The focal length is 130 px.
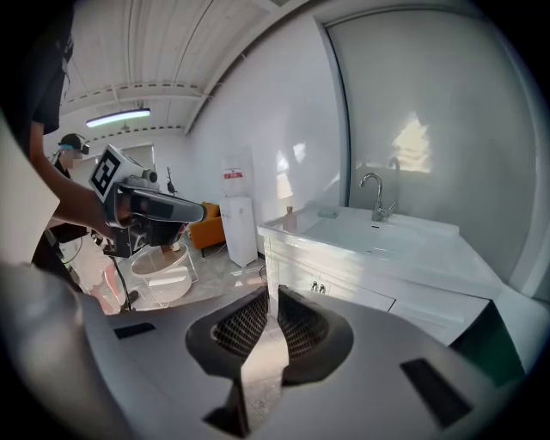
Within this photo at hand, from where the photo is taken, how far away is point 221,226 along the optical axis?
1.965m

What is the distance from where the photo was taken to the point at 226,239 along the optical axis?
1640 millimetres

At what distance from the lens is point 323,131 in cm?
74.7

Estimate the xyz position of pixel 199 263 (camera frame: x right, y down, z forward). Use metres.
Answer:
(-1.075, 0.603, 1.673)

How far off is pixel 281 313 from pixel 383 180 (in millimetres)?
987

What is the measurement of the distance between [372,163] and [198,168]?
3.478 metres

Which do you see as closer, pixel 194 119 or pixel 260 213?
pixel 260 213

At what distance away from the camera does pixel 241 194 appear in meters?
1.472

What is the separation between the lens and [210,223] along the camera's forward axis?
1820 millimetres

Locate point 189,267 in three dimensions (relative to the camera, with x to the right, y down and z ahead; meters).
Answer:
(-1.012, 0.550, 1.339)

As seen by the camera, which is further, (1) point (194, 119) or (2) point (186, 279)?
(1) point (194, 119)

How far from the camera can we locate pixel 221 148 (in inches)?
69.61

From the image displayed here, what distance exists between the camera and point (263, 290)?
101mm

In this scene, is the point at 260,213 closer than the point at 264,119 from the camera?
No

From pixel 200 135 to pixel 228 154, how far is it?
5.021 feet

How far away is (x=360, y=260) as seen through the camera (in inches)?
13.67

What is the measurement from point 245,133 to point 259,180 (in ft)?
1.954

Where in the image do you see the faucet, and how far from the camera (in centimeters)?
[377, 210], 60.7 centimeters
